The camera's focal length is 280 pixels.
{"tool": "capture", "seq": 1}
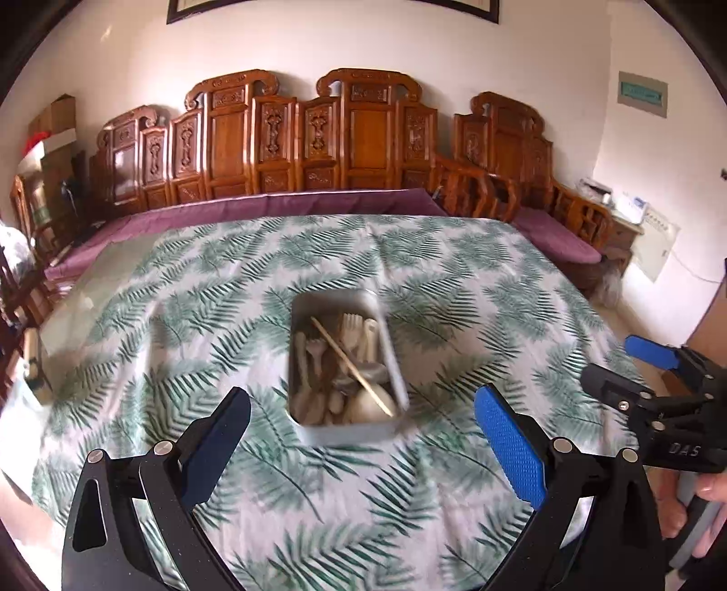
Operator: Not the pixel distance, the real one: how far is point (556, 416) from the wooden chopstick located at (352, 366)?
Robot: around 11.7 inches
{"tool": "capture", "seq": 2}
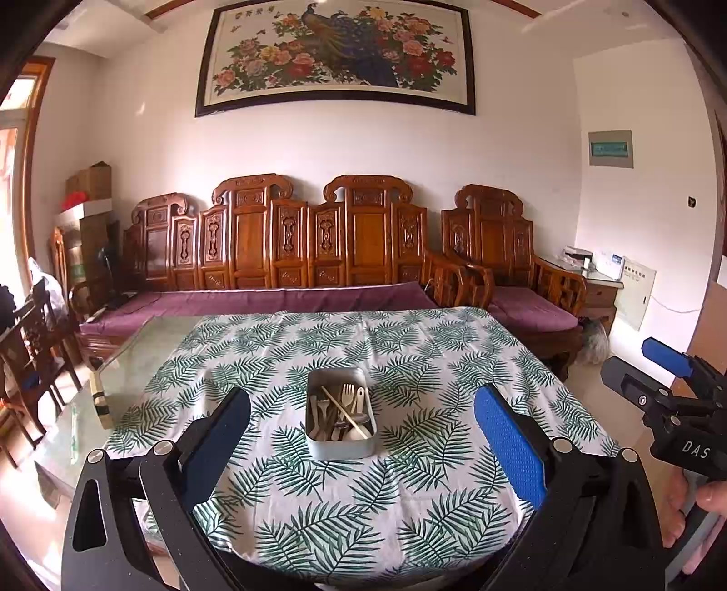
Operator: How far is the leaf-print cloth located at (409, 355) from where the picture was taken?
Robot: around 29.7 inches
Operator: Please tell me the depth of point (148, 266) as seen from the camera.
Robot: around 58.2 inches
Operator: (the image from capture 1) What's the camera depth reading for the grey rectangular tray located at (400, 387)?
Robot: around 11.3 inches
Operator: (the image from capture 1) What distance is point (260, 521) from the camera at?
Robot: around 8.0 inches
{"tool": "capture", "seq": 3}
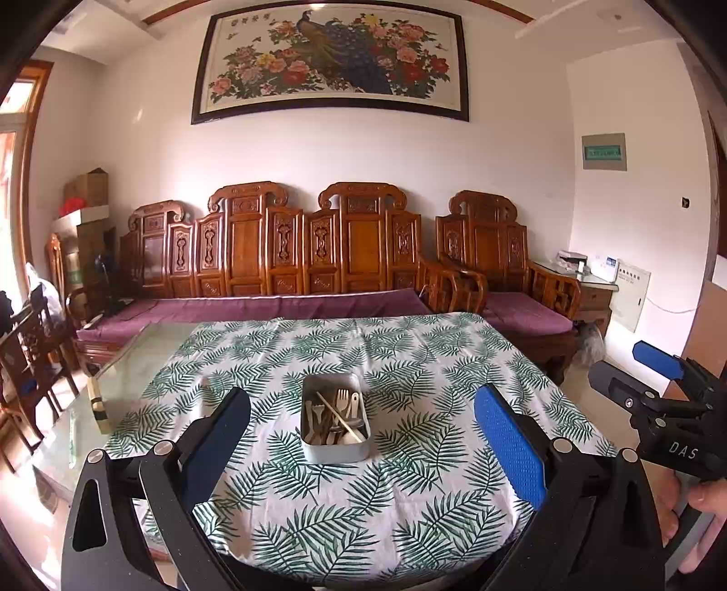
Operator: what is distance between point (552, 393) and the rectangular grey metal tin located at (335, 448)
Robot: around 22.3 inches
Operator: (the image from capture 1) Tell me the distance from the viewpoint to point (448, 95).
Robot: around 43.3 inches
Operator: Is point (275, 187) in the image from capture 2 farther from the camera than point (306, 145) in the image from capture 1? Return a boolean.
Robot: true
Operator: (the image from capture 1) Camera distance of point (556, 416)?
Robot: around 11.9 inches
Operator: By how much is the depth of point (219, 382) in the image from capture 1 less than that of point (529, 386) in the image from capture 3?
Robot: 11.9 inches
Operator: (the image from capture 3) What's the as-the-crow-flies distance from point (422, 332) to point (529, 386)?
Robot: around 15.7 inches
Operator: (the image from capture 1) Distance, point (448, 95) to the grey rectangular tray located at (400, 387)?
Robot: around 59.6 inches
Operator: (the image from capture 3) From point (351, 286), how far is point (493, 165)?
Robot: around 50.1 inches
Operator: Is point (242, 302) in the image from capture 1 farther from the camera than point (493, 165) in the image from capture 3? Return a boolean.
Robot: false
